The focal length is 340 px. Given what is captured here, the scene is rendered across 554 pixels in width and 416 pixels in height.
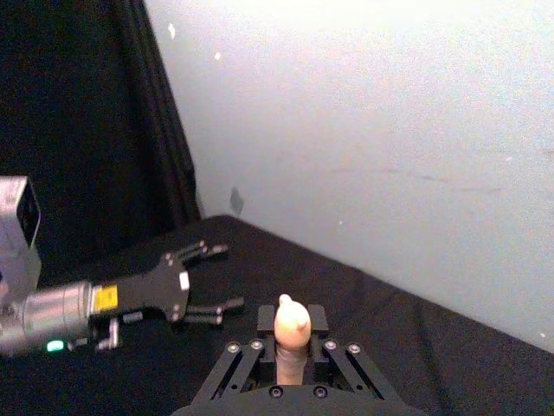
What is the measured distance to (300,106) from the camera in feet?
1.769

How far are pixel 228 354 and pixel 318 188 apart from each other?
46.6 centimetres

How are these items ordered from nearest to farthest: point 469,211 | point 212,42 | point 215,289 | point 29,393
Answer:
point 469,211
point 29,393
point 215,289
point 212,42

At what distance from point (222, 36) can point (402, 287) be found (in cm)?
53.8

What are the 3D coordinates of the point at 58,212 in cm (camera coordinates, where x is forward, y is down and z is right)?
(81.5, 1.1, -52.2)

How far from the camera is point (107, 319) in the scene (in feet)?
1.070

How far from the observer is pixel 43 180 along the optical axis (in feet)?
2.569

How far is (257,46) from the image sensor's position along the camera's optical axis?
1.862 ft

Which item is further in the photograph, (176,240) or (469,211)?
(176,240)

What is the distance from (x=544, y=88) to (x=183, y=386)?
0.474 m

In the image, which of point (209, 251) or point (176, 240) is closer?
point (209, 251)

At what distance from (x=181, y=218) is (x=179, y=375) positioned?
0.602 meters

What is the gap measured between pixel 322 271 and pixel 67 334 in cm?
36.9

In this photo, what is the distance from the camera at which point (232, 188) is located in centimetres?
81.5

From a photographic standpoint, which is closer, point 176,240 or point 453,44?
point 453,44

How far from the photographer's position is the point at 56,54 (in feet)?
2.451

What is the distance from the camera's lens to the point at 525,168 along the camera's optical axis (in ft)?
1.073

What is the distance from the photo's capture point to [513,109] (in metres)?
0.318

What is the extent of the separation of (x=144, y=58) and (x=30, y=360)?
2.250ft

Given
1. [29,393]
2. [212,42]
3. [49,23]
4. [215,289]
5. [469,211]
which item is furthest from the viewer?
[49,23]

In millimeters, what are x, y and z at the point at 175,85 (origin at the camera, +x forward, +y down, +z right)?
(857, -310, -251)

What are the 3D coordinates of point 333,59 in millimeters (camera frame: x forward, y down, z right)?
(458, -201, 79)

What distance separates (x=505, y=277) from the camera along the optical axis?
0.379m
